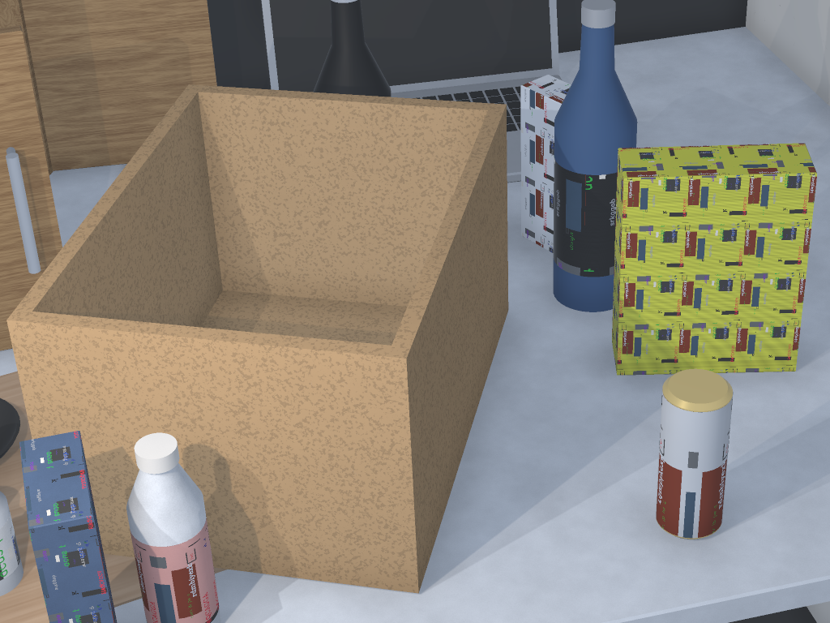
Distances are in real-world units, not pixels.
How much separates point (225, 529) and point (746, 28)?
1.16 metres

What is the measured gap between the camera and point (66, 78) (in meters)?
1.78

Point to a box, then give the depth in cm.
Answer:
[711, 257], 140.0 cm

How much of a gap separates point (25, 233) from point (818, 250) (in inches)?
30.75

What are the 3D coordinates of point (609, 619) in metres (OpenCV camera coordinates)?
(0.146, 0.231, 1.213)

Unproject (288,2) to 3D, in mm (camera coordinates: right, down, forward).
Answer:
(-149, -363, 1899)

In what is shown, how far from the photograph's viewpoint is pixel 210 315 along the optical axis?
5.158 ft

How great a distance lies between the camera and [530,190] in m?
1.64

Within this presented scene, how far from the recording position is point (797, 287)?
141.6 centimetres

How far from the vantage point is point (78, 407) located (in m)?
1.21

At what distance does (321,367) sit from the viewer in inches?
44.93

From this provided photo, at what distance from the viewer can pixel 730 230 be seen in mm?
1385

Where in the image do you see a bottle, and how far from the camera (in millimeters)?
(170, 537), 1144 millimeters

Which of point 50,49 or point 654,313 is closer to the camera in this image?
point 654,313

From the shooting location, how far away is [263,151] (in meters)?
1.51

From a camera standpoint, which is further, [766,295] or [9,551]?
[766,295]

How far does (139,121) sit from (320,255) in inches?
14.86

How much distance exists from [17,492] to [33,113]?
0.33 metres

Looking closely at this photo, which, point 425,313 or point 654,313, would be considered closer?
point 425,313
